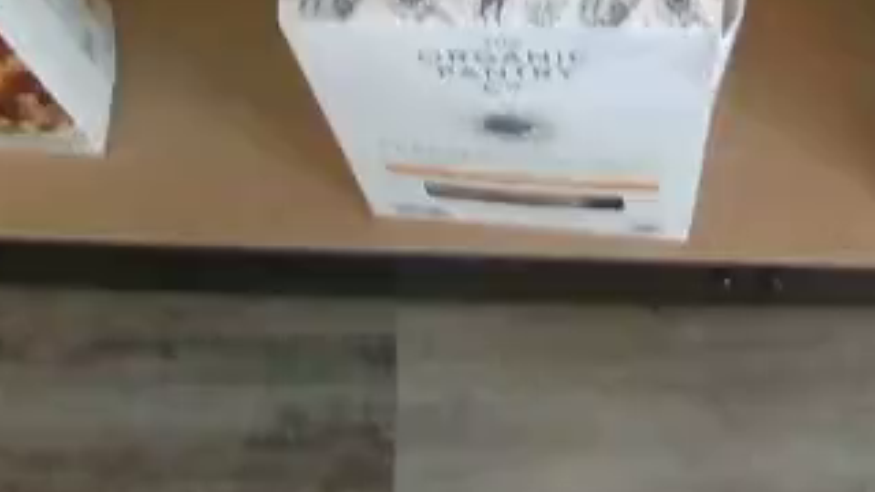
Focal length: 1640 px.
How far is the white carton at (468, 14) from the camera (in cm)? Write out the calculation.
Actual span: about 12.2 cm
Edges: (281, 5), (737, 29)
Span in the image = sqrt((737 - 281)^2 + (29 - 5)^2) = 457 px
Depth = focal length * actual span / span in the image = 1640 * 12.2 / 457 = 43.8 cm
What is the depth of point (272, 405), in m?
0.688
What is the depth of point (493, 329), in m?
0.692
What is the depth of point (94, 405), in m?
0.689
